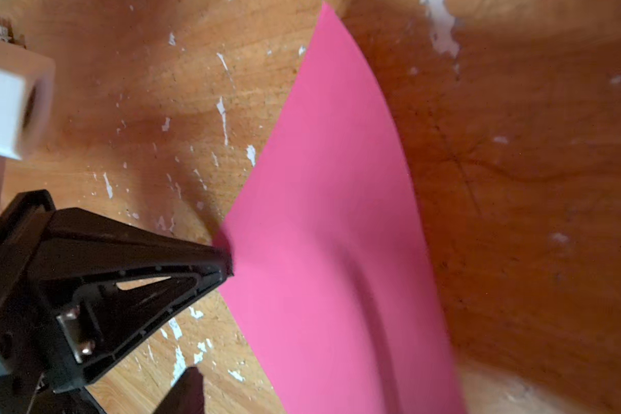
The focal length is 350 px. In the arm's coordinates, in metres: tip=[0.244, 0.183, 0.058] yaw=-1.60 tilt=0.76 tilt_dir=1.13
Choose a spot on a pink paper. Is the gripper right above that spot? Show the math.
Pink paper: pixel (330, 295)
Where the gripper would land: (369, 319)
Error right in the picture: about -0.017 m
Error up in the picture: about 0.004 m
Picture right, in the arm's axes = (cos(yaw), sin(yaw)) = (cos(-1.60), sin(-1.60)) = (-0.029, -1.000)
Picture up, in the arm's axes = (-sin(yaw), cos(yaw)) = (1.000, -0.029)
Move = error right * picture right + error up * picture up = -0.017 * (-0.029, -1.000) + 0.004 * (1.000, -0.029) = (0.004, 0.017) m
Goal = tip + move = (0.244, 0.183) + (0.004, 0.017) = (0.248, 0.200) m
Length of the move = sqrt(0.004^2 + 0.017^2) = 0.017 m
Lined up (within 0.02 m)? 0.017 < 0.02, so yes
